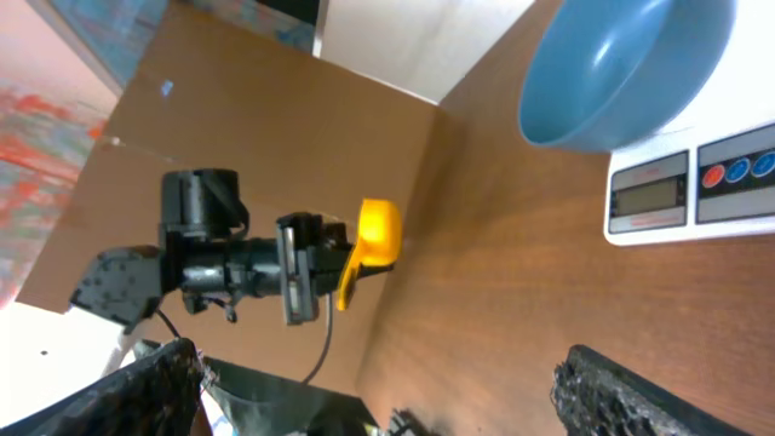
Which half of the picture (left or right) would you mask so that the part of the white scale at (x=693, y=176) disappears?
Answer: right
Turning the photo upside down by flipping it top to bottom, on which side would the white scale at (x=693, y=176) appear, left or right?
Answer: right
